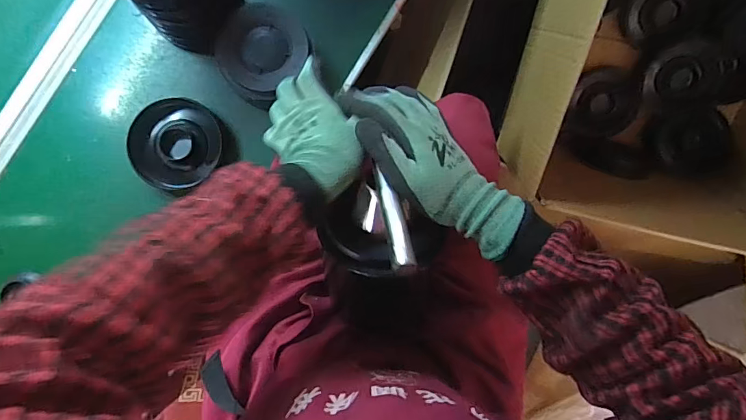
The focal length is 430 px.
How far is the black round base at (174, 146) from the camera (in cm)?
58.3
